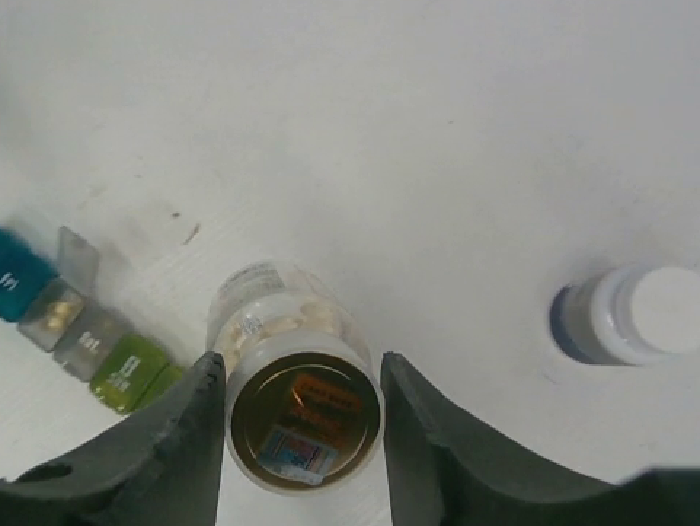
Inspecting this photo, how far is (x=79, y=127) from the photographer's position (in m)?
0.355

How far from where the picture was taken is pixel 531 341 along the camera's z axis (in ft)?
1.111

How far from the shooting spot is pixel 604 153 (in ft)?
1.181

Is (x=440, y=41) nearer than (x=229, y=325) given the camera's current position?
No

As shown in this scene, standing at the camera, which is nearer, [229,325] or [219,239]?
[229,325]

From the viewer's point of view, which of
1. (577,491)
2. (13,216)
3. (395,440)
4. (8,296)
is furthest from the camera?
(13,216)

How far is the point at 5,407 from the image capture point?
324 mm

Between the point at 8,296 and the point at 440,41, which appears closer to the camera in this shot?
the point at 8,296

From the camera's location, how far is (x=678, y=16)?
0.377m

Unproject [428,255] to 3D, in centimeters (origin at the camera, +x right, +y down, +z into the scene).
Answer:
(4.7, -0.4, 34.6)

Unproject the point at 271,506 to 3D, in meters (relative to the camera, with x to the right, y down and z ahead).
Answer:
(-0.046, 0.141, 0.318)

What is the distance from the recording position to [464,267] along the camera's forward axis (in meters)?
0.345

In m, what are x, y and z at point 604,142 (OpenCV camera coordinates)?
(0.156, -0.074, 0.361)

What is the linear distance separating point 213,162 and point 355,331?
0.747ft

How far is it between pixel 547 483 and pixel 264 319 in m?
0.099

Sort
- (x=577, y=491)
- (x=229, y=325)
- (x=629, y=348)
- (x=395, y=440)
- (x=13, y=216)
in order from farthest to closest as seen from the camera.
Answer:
(x=13, y=216), (x=629, y=348), (x=229, y=325), (x=395, y=440), (x=577, y=491)

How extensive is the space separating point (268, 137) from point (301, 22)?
80 mm

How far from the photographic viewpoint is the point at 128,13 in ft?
1.212

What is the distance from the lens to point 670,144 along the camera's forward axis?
36.2 cm

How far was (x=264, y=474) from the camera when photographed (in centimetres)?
13.4

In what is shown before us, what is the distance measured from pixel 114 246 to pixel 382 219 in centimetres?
16.6

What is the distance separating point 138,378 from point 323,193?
15.4 centimetres

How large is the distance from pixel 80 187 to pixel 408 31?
0.230 metres
